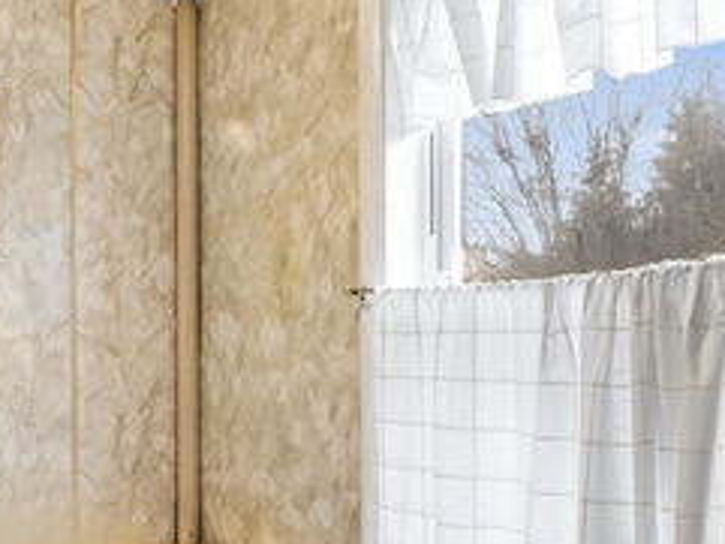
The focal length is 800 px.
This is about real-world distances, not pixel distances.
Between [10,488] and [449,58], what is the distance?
1492mm

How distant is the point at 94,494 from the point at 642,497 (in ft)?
4.76

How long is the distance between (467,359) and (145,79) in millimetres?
1343

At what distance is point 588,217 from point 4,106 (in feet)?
4.78

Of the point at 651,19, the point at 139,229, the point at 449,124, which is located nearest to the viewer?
the point at 651,19

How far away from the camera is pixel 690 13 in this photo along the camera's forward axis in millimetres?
1404

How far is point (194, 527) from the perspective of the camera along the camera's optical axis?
7.39ft

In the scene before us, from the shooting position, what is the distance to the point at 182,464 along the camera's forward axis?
2.27 m

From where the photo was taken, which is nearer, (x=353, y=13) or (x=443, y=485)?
(x=443, y=485)

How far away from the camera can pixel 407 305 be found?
5.69ft

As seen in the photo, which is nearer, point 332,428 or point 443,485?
point 443,485

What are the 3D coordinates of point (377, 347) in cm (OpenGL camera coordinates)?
(2, -18, -179)

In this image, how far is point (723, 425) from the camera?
1264mm

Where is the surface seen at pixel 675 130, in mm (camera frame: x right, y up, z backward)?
(534, 235, -1542)

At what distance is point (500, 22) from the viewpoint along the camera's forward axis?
1.62m

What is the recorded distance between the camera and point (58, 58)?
2161mm

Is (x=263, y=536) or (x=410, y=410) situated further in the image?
(x=263, y=536)

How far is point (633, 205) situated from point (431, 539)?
0.76 m

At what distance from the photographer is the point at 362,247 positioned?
1.85 meters

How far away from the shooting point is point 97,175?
221 cm

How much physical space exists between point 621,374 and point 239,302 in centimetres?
115

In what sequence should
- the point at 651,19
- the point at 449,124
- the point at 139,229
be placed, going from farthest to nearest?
the point at 139,229 → the point at 449,124 → the point at 651,19

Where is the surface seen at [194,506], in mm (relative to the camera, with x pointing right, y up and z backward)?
(-510, -704, -2268)
